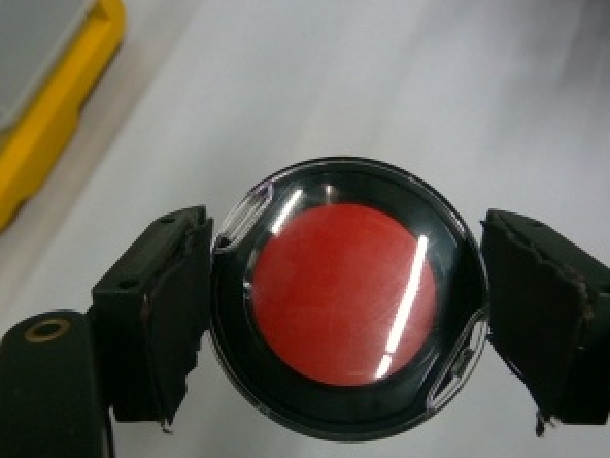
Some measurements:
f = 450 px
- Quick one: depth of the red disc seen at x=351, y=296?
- ~8.5 centimetres.
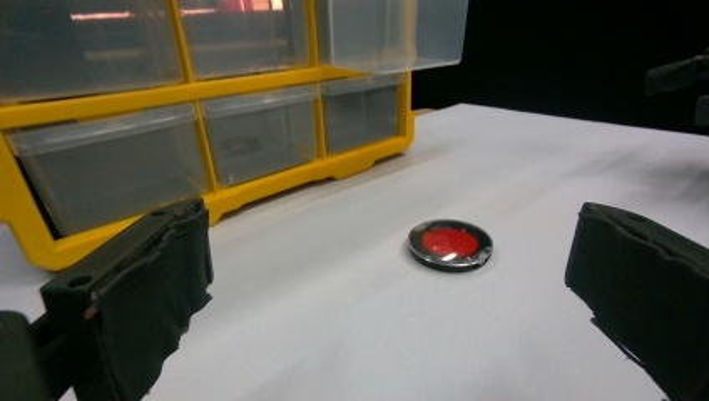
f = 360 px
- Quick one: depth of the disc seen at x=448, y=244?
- ~26.8 centimetres.
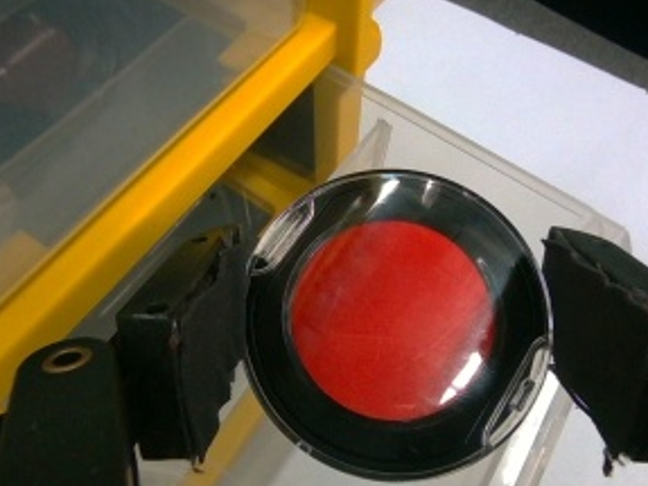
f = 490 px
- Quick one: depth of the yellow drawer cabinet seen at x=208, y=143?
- ~11.5 centimetres.
